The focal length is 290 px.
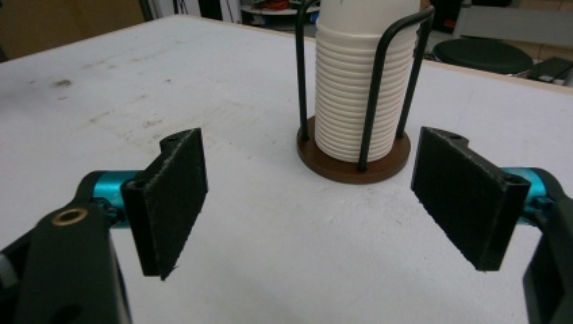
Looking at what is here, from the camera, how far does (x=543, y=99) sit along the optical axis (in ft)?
1.123

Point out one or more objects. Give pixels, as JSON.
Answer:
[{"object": "wire holder", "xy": [360, 173]}]

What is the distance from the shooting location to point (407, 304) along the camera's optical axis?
17.1 centimetres

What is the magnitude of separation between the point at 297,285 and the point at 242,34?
1.722 ft

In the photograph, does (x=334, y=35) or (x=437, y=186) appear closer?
(x=437, y=186)

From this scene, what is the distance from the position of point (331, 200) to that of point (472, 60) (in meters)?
1.011

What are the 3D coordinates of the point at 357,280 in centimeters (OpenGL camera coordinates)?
(4.5, -7.4, -18.4)

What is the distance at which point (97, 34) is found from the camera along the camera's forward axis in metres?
1.707

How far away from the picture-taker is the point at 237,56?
1.598 feet

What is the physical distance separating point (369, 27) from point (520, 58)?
109.8cm

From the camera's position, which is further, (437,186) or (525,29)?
(525,29)

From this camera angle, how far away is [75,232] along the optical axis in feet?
0.198

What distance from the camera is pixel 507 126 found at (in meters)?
0.304

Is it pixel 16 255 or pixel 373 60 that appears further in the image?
pixel 373 60

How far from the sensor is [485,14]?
153.1 cm

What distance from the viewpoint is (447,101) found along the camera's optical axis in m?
0.346

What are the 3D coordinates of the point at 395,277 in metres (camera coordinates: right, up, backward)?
(0.069, -0.073, -0.184)

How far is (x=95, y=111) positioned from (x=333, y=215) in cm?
32.3
